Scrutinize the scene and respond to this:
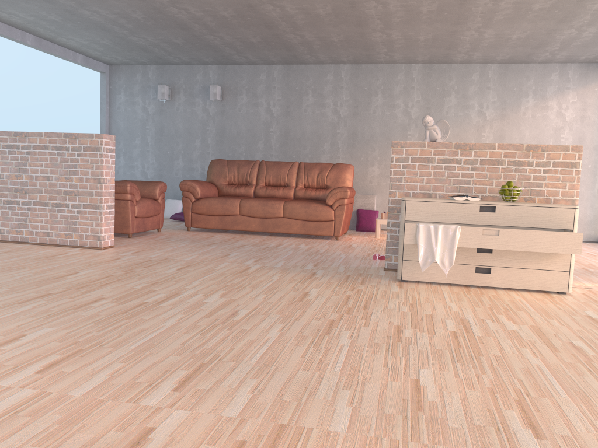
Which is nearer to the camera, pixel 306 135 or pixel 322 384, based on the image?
pixel 322 384

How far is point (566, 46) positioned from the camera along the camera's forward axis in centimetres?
634

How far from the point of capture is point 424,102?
298 inches

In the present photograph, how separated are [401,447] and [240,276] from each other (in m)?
2.46

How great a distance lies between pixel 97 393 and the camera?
1.67 metres

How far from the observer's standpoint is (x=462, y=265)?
3.67m

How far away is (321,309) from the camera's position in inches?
113

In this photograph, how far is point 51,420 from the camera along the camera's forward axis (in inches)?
58.3

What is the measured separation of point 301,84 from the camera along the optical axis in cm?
793

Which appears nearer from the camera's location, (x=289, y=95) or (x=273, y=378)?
(x=273, y=378)

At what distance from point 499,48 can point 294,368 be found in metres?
5.93

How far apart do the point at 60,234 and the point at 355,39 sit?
408 cm

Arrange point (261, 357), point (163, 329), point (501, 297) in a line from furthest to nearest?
point (501, 297) > point (163, 329) > point (261, 357)

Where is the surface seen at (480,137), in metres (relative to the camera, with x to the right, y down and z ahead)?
(2.61, -1.25, 7.47)

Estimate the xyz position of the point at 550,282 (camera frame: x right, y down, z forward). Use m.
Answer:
(1.73, 0.40, 3.56)

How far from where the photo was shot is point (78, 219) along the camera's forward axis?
4.78m

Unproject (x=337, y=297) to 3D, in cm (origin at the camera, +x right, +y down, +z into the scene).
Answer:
(24, 45, 320)

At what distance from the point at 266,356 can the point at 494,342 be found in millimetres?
1092

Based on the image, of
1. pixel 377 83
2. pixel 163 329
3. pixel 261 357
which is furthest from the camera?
pixel 377 83

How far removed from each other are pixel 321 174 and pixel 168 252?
2.82 meters

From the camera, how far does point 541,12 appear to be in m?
5.15

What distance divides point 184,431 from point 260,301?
1579mm

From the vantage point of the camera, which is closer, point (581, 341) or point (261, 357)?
point (261, 357)
